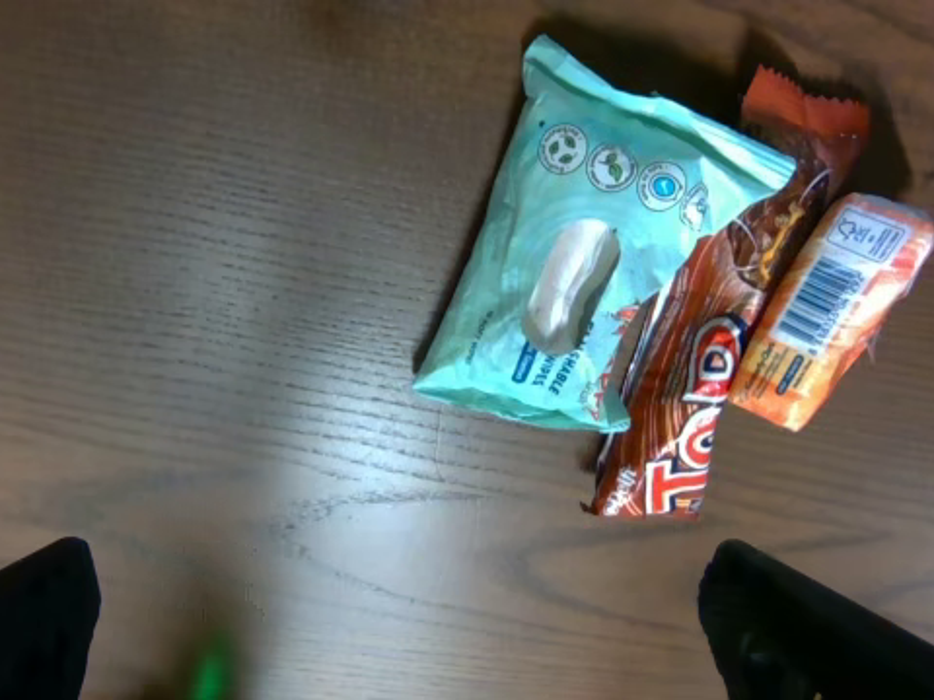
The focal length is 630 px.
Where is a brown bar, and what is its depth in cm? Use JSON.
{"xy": [685, 397], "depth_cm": 22.1}
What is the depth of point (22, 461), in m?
0.266
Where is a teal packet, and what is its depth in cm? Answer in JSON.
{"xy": [578, 242], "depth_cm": 18.8}
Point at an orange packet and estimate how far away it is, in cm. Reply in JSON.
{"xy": [831, 300], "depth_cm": 20.4}
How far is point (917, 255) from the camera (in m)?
0.198
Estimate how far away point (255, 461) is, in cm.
26.9
